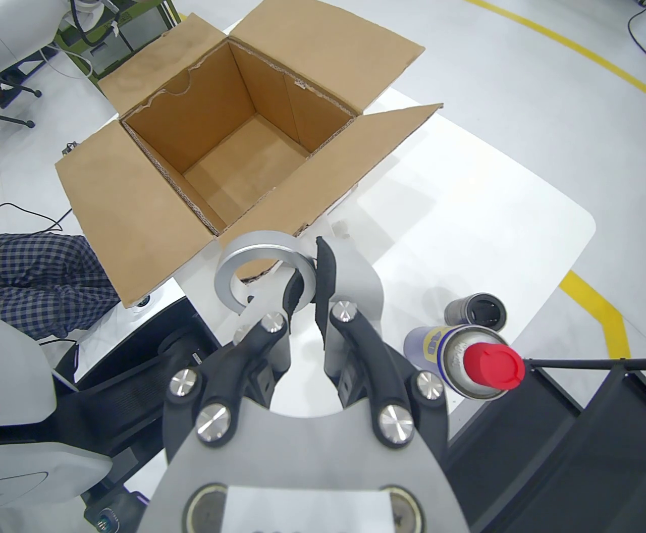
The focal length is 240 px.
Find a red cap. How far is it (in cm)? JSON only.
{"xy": [469, 362], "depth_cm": 18.8}
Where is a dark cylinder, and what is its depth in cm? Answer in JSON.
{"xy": [477, 310], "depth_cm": 30.7}
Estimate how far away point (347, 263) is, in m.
0.103
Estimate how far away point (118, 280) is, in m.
0.262
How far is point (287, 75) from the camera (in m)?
0.345
